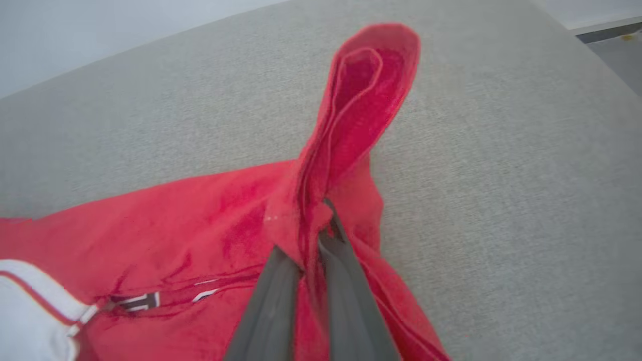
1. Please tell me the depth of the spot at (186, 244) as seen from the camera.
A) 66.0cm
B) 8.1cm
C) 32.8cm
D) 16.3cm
D) 16.3cm
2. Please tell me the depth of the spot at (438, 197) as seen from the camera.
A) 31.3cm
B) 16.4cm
B) 16.4cm
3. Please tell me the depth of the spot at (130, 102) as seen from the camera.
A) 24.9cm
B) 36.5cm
A) 24.9cm
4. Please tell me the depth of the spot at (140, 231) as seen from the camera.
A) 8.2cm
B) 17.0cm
B) 17.0cm
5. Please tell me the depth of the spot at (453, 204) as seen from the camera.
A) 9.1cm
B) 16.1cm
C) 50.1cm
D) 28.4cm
B) 16.1cm
